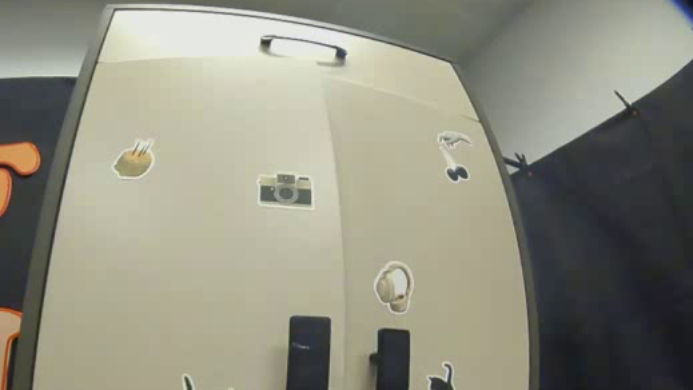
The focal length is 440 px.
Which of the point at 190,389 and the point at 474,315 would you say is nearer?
the point at 190,389

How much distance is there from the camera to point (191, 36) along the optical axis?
20.43 inches

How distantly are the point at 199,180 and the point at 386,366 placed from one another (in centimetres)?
24.2

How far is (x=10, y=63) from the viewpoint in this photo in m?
0.93

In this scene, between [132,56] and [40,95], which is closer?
[132,56]

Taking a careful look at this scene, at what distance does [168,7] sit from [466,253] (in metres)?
0.54

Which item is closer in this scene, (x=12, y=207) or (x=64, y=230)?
(x=64, y=230)

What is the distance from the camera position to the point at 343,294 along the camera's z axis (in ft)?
1.16

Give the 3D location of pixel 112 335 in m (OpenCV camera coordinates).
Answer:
(-0.178, 0.122, 0.274)

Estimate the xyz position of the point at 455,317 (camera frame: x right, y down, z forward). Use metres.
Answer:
(0.113, 0.121, 0.395)

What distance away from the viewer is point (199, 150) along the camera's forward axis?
0.39 m

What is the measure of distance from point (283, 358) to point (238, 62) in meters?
0.39

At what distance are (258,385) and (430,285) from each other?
0.637ft

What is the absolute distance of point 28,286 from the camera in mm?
275

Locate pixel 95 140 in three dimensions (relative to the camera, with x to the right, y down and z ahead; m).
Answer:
(-0.237, -0.073, 0.369)

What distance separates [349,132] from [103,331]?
0.34m

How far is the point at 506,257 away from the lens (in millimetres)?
464

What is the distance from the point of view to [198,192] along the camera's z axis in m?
0.37

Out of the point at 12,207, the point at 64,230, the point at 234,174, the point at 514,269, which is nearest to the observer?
the point at 64,230

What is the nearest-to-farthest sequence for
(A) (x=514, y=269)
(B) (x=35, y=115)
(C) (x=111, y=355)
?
(C) (x=111, y=355)
(A) (x=514, y=269)
(B) (x=35, y=115)

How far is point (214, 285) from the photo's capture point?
1.059 ft

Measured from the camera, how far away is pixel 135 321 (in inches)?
11.27

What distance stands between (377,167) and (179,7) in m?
0.40
